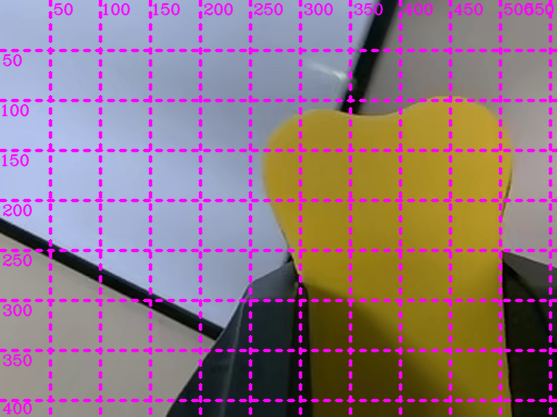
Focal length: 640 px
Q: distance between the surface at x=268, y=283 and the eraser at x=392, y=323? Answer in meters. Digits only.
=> 0.018
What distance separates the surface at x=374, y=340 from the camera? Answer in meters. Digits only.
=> 0.085
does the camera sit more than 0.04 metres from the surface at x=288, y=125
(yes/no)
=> yes
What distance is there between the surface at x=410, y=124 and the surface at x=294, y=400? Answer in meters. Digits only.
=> 0.044
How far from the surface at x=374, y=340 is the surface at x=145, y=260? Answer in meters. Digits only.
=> 0.128
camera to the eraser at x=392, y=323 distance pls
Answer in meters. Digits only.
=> 0.085
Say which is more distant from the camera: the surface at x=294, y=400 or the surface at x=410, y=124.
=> surface at x=410, y=124
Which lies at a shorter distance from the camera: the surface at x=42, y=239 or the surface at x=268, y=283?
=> surface at x=268, y=283
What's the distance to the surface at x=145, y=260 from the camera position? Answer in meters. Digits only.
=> 0.201
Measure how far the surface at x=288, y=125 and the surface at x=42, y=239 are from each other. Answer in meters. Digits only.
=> 0.143
